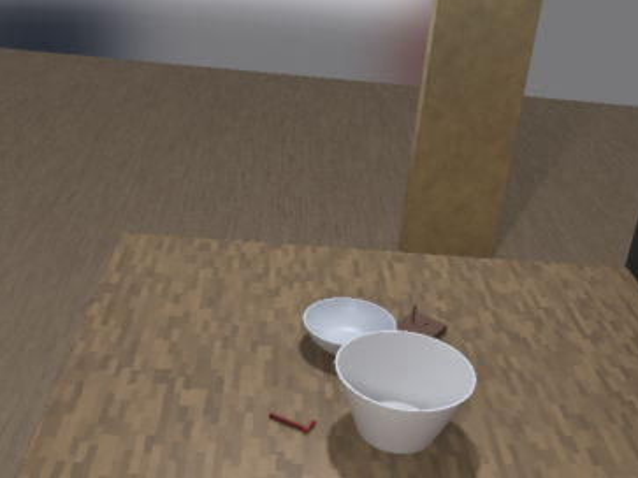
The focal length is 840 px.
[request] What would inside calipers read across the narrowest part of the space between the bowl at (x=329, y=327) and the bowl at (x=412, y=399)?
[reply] 5.6 cm
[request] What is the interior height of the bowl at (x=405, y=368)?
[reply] 9.0 cm
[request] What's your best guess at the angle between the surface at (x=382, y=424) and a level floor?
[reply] 68°
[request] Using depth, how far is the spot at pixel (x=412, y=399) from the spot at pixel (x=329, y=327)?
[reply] 21.0 cm
